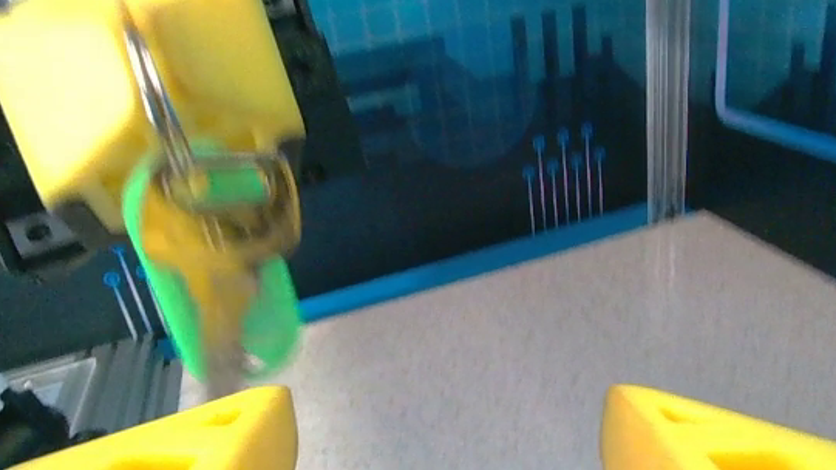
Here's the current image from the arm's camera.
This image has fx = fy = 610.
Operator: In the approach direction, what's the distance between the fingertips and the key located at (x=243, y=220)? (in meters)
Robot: 0.020 meters
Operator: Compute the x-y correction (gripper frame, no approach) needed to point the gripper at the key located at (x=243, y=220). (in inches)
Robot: 1.3 inches left, 0.9 inches up
